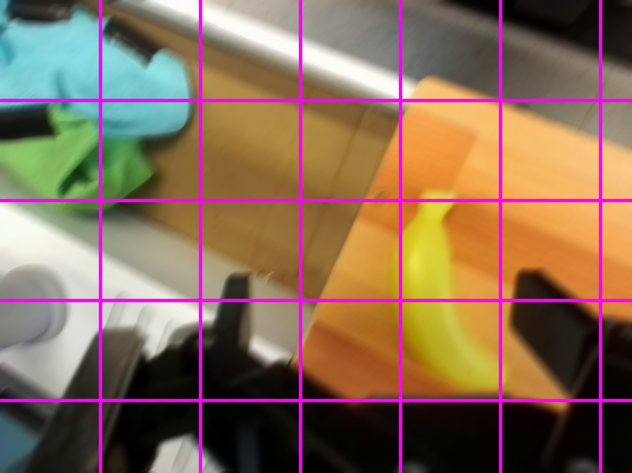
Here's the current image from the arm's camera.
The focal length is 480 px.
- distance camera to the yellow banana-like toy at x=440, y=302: 22.0 cm
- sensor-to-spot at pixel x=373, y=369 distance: 25.8 cm
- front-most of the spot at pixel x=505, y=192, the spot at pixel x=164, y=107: The spot at pixel x=505, y=192
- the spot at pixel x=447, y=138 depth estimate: 23.7 cm
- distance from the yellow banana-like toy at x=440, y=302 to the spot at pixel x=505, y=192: 6.3 cm
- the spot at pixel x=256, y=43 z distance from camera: 29.5 cm
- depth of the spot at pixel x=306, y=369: 26.8 cm
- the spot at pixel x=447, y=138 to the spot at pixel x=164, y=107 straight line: 21.7 cm
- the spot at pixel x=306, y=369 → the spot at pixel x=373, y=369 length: 3.8 cm
